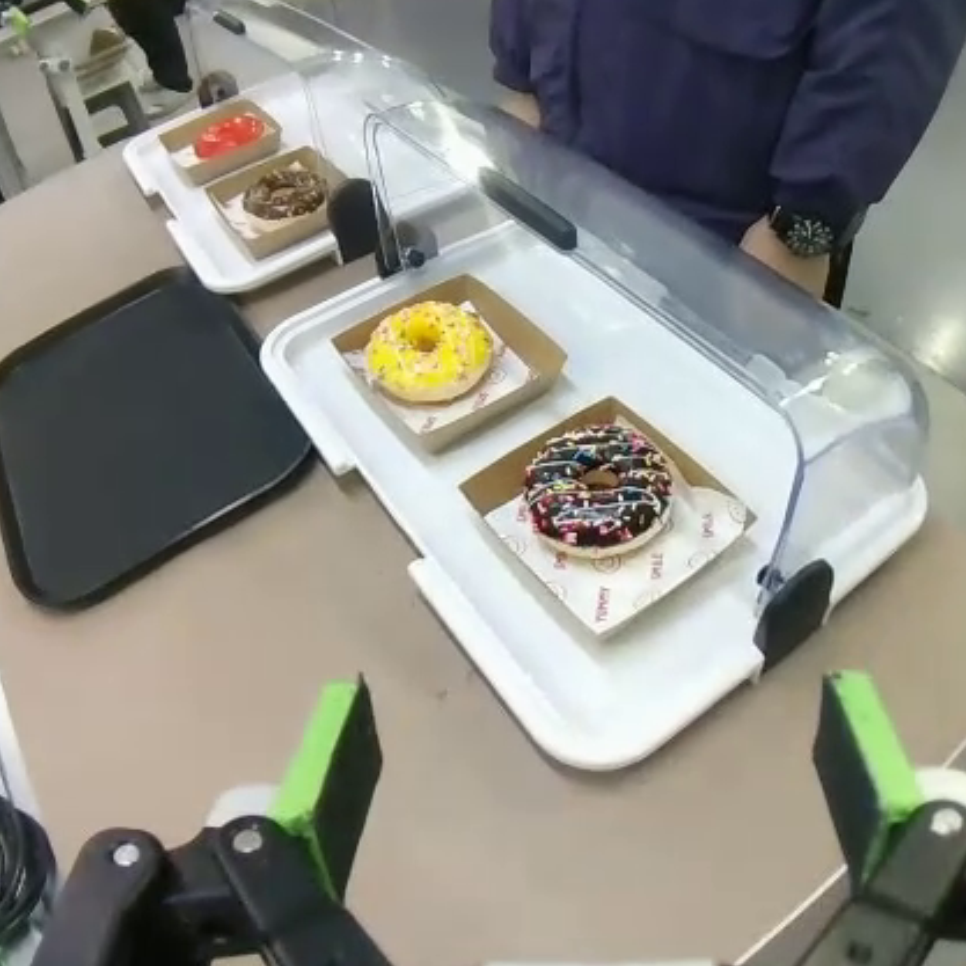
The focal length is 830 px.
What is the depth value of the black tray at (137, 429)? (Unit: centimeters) about 62.9 centimeters
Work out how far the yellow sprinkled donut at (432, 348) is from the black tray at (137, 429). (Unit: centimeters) about 25.8 centimeters
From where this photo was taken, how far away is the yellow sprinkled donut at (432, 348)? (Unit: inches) about 25.4 inches
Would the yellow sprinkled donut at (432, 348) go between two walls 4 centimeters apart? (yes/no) no
